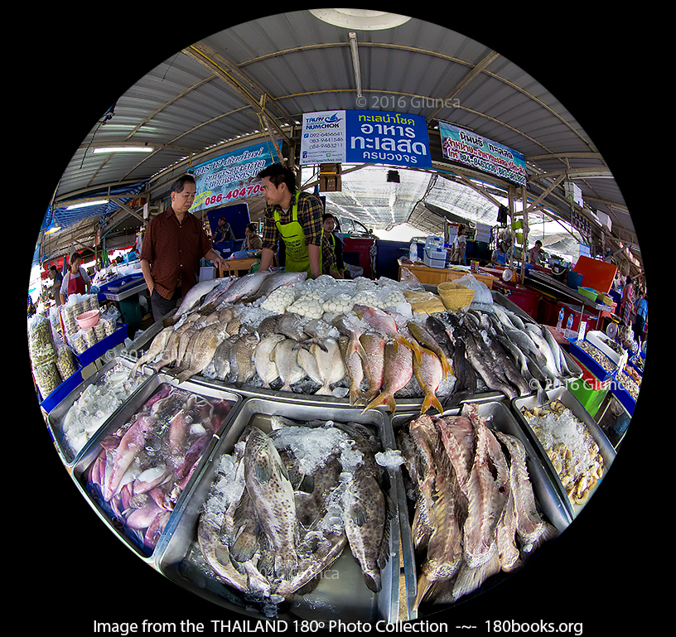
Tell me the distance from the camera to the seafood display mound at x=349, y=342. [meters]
1.75 m
